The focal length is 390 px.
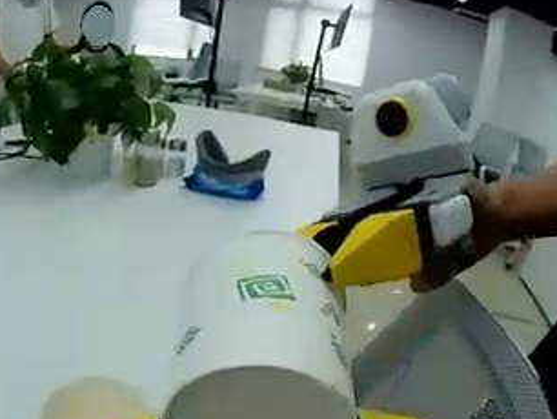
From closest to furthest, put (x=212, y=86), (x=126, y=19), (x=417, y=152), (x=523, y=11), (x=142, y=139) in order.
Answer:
1. (x=417, y=152)
2. (x=142, y=139)
3. (x=212, y=86)
4. (x=523, y=11)
5. (x=126, y=19)

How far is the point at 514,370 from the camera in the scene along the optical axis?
0.732 feet

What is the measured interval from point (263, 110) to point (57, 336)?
3.705 m

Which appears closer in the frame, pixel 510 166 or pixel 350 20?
pixel 510 166

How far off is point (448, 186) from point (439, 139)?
35 millimetres

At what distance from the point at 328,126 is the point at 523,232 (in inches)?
127.02

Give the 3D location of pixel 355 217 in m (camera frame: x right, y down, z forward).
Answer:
(0.045, 0.004, 0.222)

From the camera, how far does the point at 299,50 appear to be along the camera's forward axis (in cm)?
517.1

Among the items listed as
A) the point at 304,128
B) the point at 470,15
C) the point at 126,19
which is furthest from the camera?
the point at 126,19

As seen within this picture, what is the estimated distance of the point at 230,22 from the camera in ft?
16.867

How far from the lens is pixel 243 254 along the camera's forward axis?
0.441 ft

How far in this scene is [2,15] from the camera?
112.1 centimetres

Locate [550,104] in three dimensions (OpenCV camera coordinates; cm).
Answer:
(353.3, -140.7, 395.3)

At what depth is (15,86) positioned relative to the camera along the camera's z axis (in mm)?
645

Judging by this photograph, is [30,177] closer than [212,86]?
Yes

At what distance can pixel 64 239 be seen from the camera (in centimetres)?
54.9

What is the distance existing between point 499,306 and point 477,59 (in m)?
4.081

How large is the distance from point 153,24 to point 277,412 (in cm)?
599.9

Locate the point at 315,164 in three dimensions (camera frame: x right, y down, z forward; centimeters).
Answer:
(12.1, -14.5, 124.5)

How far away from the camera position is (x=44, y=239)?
536 mm

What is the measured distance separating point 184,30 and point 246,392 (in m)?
5.823

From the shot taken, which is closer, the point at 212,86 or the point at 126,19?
the point at 212,86

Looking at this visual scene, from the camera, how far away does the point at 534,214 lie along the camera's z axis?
298mm
